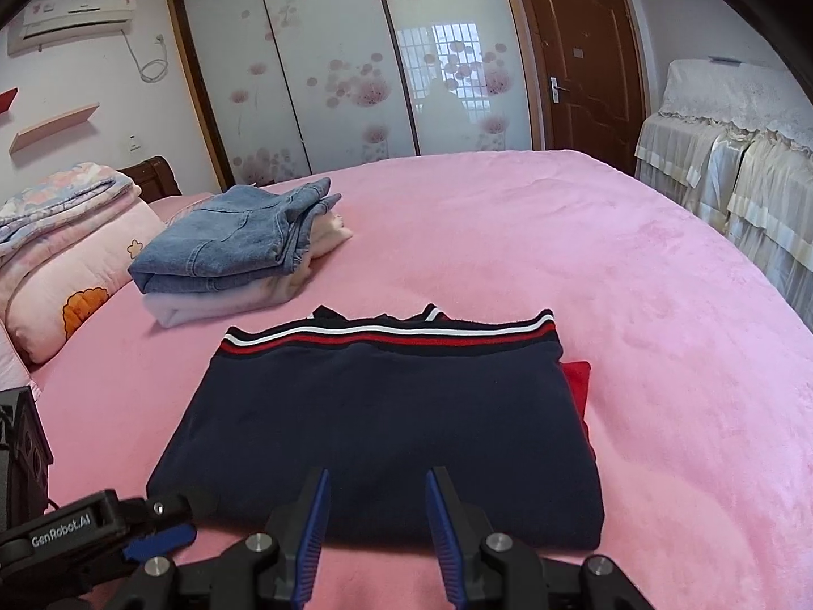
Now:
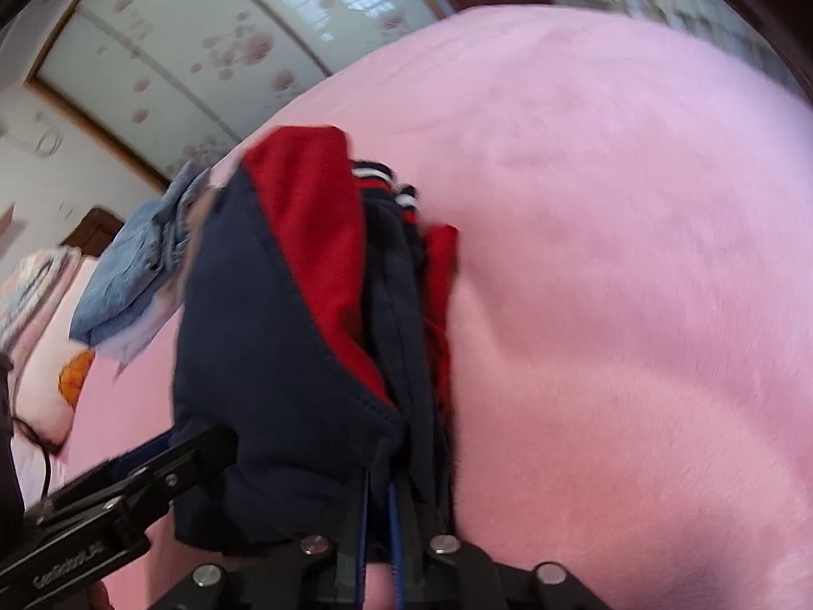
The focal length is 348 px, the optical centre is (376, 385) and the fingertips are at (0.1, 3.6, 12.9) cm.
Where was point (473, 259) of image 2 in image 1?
[601, 395]
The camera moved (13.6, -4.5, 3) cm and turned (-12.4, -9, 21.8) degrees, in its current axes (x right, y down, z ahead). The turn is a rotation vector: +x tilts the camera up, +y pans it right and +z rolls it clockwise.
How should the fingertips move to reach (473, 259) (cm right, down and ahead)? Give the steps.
Match in image 1: (601, 395)
Lens distortion: too large to triangulate
Estimated depth ≈ 14.8 cm
Right of the camera ≈ 4.4 cm
Down from the camera ≈ -5.8 cm
From the fingertips = (right, down, depth) − fingertips = (4.4, -5.8, 14.8) − (0.1, 3.6, 12.9) = (4.3, -9.4, 1.9) cm
Between the fingers? no
